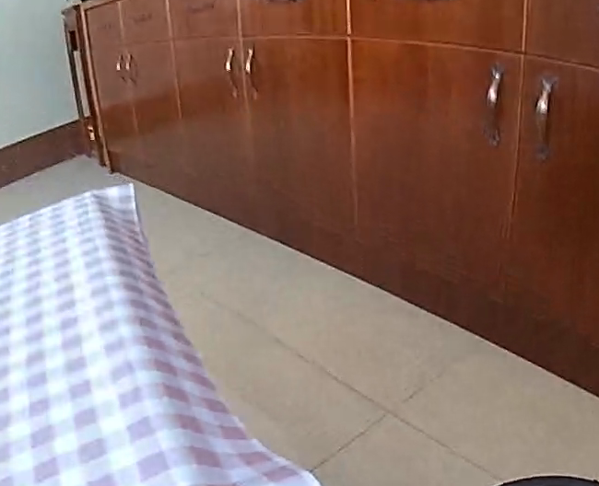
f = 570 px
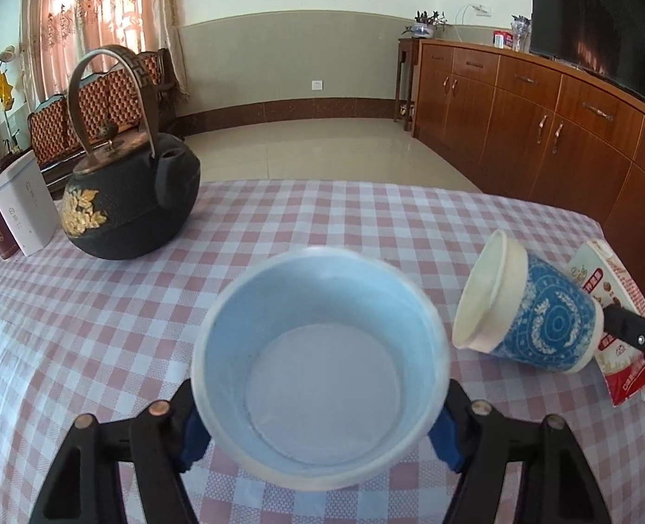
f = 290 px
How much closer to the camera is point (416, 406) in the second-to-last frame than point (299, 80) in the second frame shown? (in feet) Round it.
3 ft

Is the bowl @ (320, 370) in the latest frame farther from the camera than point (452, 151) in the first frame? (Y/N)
N

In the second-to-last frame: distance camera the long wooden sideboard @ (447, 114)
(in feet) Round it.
about 3 ft

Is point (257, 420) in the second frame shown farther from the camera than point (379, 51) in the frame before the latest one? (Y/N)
N

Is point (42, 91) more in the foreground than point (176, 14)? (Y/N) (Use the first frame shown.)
N

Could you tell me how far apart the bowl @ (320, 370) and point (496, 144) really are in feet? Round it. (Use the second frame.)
about 5 ft

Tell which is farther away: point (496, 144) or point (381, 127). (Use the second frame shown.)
point (381, 127)

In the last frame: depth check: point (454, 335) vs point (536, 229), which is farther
point (536, 229)

